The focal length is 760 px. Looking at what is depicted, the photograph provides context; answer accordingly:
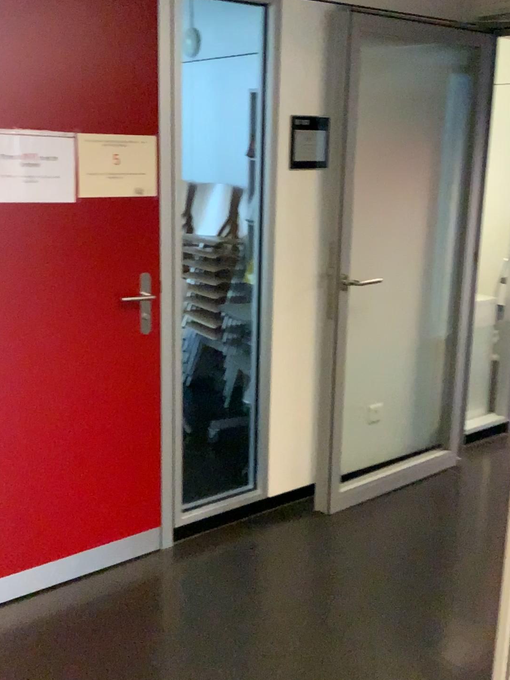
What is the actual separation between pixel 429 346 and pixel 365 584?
1331 mm

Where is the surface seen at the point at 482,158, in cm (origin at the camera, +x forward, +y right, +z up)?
(355, 108, 86)

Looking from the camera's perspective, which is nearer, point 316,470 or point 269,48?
point 269,48

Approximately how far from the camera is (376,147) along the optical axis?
3240 millimetres

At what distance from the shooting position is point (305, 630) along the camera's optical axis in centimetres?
258

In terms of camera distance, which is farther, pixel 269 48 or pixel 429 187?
pixel 429 187

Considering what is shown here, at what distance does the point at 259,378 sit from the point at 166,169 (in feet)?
3.12

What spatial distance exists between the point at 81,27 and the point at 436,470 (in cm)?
261

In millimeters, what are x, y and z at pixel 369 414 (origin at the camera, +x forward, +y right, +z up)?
(3552, 532, -344)

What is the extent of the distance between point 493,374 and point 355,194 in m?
1.59

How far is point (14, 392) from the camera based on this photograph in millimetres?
2540

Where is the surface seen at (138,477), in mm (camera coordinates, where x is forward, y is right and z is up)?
(2919, -444, -524)

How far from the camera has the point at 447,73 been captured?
3.39 m

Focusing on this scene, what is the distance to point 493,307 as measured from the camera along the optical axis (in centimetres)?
405

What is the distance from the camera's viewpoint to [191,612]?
2.66 metres

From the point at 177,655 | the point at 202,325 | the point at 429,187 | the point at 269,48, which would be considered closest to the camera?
the point at 177,655

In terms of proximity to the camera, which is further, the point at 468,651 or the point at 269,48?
the point at 269,48

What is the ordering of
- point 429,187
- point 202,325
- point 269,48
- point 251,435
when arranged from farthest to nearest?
point 202,325
point 429,187
point 251,435
point 269,48

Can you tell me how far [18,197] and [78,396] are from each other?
0.73 metres

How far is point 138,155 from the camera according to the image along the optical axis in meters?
2.61

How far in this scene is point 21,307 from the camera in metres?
2.49

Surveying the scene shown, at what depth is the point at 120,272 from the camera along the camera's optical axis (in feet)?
8.76

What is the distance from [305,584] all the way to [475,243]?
6.01ft
